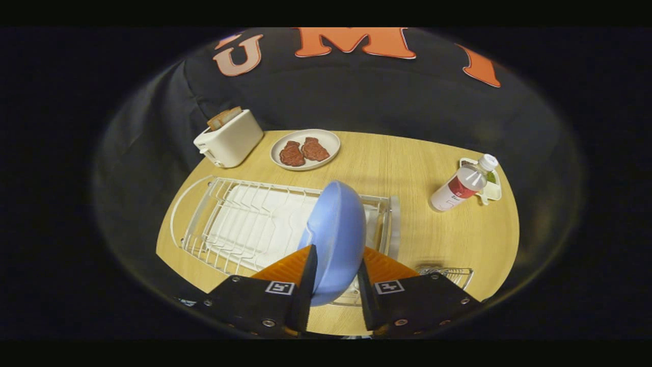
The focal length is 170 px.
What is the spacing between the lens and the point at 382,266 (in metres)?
0.097

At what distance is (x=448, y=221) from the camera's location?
11.80 inches

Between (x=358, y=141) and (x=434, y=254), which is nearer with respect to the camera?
(x=434, y=254)

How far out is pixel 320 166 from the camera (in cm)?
40.3

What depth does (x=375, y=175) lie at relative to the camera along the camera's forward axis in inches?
14.98

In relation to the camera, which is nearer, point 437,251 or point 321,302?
point 321,302

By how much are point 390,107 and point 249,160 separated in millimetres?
471

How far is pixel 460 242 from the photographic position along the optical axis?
268 millimetres

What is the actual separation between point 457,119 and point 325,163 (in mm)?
481

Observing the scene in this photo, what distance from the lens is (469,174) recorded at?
0.691 ft

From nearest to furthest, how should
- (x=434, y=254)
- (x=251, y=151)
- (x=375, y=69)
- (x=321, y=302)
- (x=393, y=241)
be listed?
1. (x=321, y=302)
2. (x=393, y=241)
3. (x=434, y=254)
4. (x=375, y=69)
5. (x=251, y=151)

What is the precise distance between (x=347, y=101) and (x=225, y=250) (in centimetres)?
58.2

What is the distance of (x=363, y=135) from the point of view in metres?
0.467

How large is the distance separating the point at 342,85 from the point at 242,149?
1.216 feet

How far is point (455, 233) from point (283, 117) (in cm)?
68.0

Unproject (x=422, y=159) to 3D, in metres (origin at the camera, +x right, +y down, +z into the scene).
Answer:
(0.249, -0.098, 0.404)

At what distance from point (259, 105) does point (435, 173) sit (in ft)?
2.119

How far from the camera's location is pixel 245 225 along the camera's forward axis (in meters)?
0.321

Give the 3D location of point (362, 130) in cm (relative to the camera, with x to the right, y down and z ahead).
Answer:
(11.1, -24.0, 54.5)

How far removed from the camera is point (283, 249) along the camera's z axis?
0.288 meters

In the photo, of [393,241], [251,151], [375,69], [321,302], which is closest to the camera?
[321,302]

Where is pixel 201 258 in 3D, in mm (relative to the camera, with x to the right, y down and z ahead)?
(-313, 188, 278)

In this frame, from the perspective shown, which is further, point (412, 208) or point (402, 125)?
point (402, 125)
